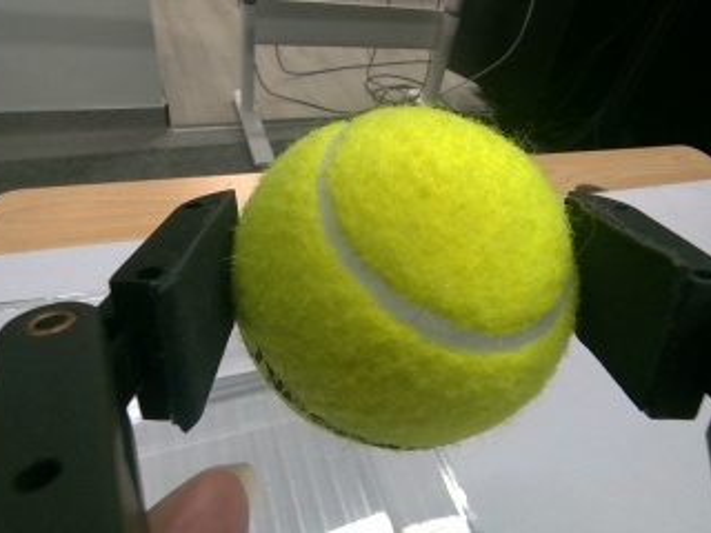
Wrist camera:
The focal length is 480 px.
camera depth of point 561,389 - 288 mm
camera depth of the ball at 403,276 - 64 mm
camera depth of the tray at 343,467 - 235 mm
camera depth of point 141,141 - 1617 mm
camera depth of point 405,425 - 70 mm
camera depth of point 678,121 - 1347 mm
